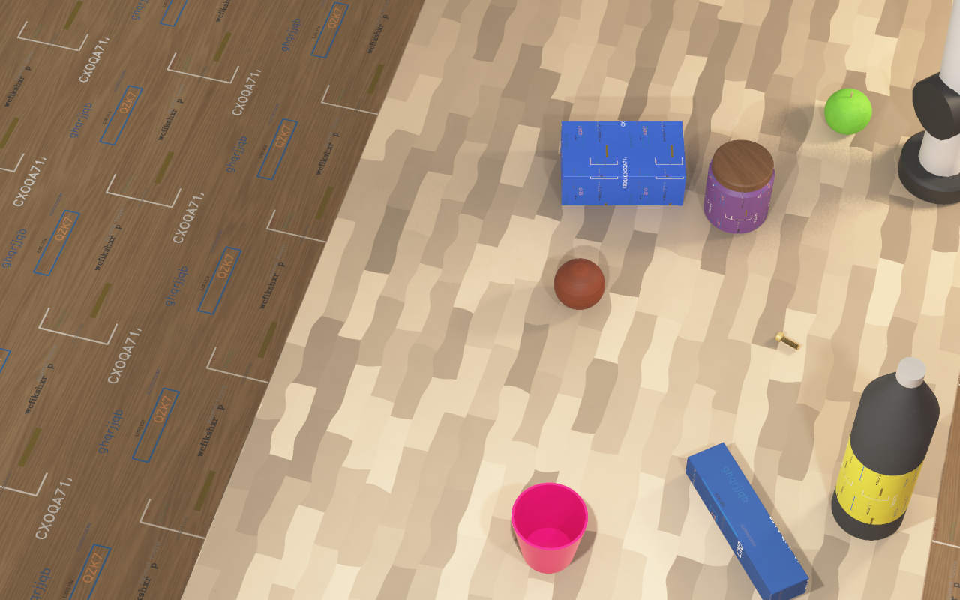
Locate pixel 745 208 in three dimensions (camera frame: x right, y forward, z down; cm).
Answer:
(34.7, 255.9, -12.0)

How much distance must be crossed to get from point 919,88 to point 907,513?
0.558 metres

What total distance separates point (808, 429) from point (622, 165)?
0.436 metres

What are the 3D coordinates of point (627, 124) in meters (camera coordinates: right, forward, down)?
(0.199, 2.640, -0.236)

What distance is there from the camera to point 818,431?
2.434 metres

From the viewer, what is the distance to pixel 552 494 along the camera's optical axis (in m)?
2.309

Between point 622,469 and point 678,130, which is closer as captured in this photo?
point 622,469

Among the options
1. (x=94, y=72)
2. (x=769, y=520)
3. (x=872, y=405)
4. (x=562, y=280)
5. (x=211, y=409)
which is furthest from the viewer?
(x=94, y=72)

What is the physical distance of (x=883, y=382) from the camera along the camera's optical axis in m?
2.157

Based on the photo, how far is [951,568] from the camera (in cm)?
306.4

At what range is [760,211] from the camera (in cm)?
257.7

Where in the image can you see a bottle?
(885, 452)

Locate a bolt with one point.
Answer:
[787,340]

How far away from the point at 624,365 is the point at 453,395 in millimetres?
222

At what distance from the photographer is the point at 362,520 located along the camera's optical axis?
236.6 centimetres

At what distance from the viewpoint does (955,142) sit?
2.563 metres

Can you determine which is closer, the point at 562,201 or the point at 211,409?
the point at 562,201

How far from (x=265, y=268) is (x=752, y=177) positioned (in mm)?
1140

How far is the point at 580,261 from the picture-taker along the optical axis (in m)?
2.508
